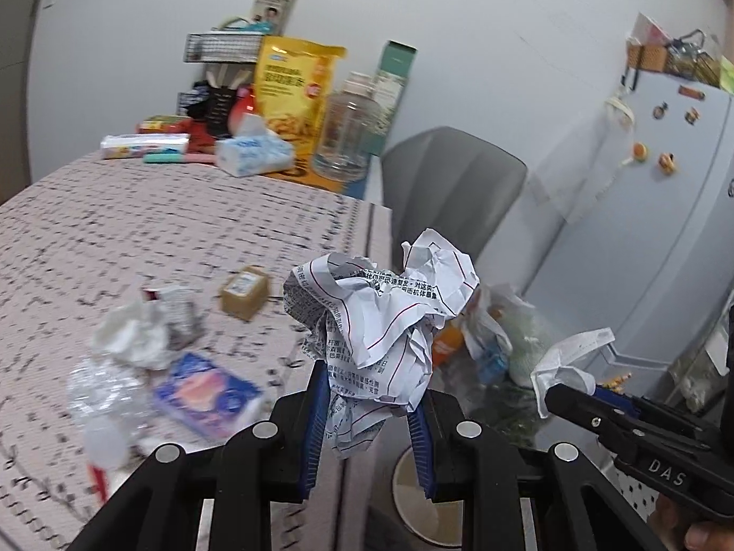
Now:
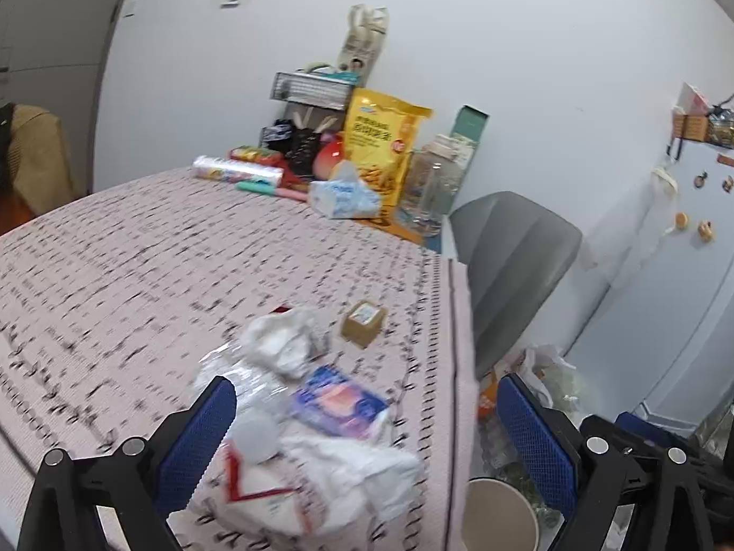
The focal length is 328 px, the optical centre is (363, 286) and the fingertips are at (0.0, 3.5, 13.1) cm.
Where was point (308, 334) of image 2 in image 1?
[166, 320]
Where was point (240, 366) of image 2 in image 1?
[107, 365]
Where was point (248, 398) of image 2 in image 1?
[109, 401]
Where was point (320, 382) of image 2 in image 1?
[184, 372]
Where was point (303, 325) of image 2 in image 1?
[154, 312]
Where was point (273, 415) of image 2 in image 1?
[126, 417]
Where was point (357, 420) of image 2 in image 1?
[217, 416]
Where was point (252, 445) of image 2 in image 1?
[101, 453]
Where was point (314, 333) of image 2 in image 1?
[174, 317]
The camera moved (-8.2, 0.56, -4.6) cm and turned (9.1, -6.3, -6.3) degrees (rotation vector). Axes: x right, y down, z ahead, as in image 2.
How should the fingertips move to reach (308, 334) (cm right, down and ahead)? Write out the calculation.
In image 1: (166, 320)
Lens distortion: too large to triangulate
Depth ≈ 27.0 cm
Right of the camera = (x - centre x) * depth / focal length = (308 - 363) * 27.0 / 328 = -4.5 cm
Down from the camera = (y - centre y) * depth / focal length = (334 - 286) * 27.0 / 328 = 4.0 cm
From the fingertips = (right, down, depth) - fingertips = (-4.5, 4.0, 27.0) - (0.0, 3.5, 13.1) = (-4.5, 0.5, 13.9) cm
Between the fingers? no
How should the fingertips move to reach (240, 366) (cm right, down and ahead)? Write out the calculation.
In image 1: (107, 365)
Lens distortion: too large to triangulate
Depth ≈ 23.3 cm
Right of the camera ≈ -9.4 cm
Down from the camera ≈ 6.1 cm
From the fingertips = (right, down, depth) - fingertips = (-9.4, 6.1, 23.3) - (0.0, 3.5, 13.1) = (-9.4, 2.6, 10.2) cm
Between the fingers? no
